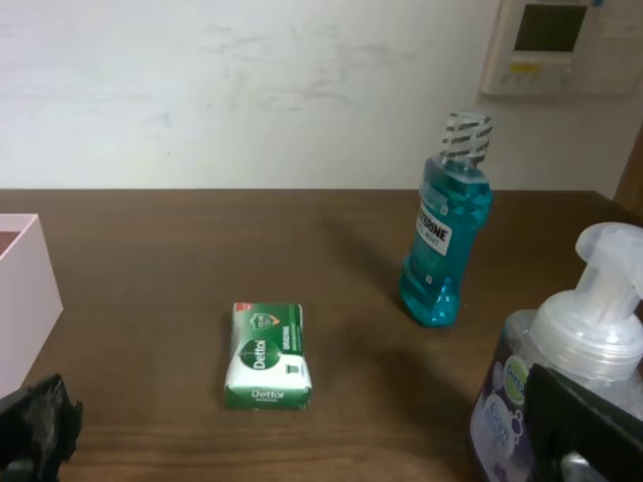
- how far forward must the claw go to be level with the green soap packet at pixel 266,373
Tell me briefly.
- Something like 154 millimetres.
- What's the z-distance of the pump bottle at pixel 582,338 from the camera? Tell me briefly.
- I'd estimate 192 millimetres.
- Distance from the jaw tips to the teal mouthwash bottle at pixel 455,193 along the approach axis? Tell me briefly.
- That'd be 242 millimetres.
- How far left/right must the TCP travel to sit in line with the green soap packet at pixel 266,373? Tell me briefly.
- Estimate: 10 millimetres left.
- Could you tell me how far to the left or right the teal mouthwash bottle at pixel 455,193 is from the fingers? Tell me briefly.
- Probably 131 millimetres right.
- what sideways move puts the gripper in line with the pump bottle at pixel 582,338? Tell me briefly.
- 134 millimetres right.
